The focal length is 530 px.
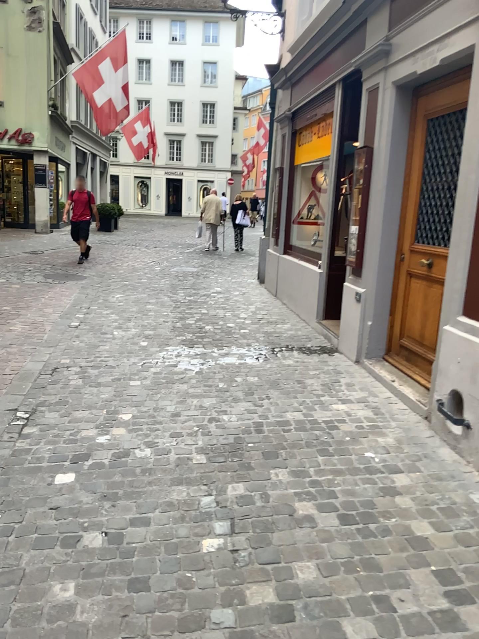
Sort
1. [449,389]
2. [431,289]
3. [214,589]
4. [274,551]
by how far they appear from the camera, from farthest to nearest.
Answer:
1. [431,289]
2. [449,389]
3. [274,551]
4. [214,589]

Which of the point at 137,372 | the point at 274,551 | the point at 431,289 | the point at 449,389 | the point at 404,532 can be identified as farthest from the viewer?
the point at 137,372

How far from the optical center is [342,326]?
4.83 metres

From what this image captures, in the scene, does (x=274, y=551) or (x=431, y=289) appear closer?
(x=274, y=551)

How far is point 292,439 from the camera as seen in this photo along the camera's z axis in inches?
125

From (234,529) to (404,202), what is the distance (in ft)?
9.86

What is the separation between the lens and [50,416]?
3.43 m

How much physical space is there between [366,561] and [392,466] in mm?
828

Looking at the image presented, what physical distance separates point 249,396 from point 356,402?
0.76 m

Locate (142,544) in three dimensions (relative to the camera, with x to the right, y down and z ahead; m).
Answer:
(-0.40, 0.97, 2.21)

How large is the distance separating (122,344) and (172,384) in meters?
1.11

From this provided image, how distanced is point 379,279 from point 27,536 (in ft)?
10.7

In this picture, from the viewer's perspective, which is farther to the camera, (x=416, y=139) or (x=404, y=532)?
(x=416, y=139)

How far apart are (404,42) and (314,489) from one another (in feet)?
10.5

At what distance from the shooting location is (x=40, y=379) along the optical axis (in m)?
4.07

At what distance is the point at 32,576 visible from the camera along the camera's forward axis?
2018mm

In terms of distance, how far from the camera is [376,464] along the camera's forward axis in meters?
2.89

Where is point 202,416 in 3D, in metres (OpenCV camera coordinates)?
(-0.24, 0.69, 3.49)

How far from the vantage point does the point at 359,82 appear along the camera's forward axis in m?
4.76

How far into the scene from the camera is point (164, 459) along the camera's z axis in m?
2.92

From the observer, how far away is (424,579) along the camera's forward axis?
6.67 feet

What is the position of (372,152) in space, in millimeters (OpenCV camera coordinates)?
(1117, -1343, 4445)

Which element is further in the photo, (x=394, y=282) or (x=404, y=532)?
(x=394, y=282)
